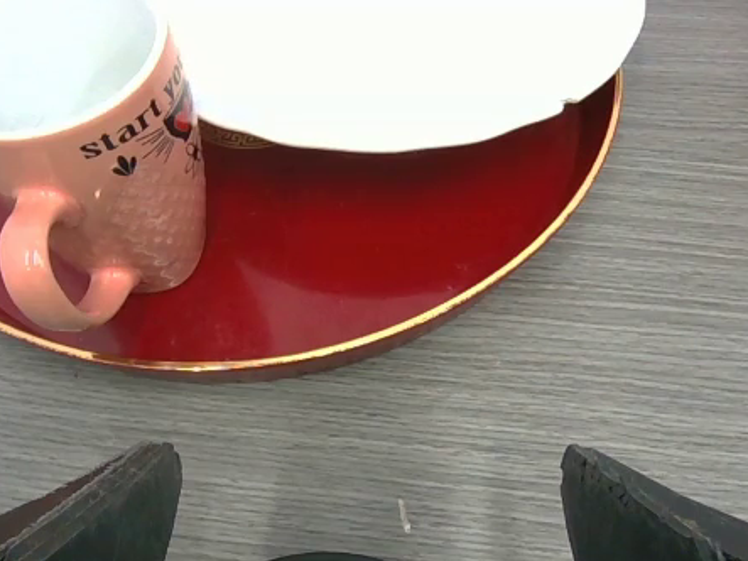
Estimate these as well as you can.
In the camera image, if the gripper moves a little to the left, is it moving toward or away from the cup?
toward

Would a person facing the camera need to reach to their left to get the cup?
no

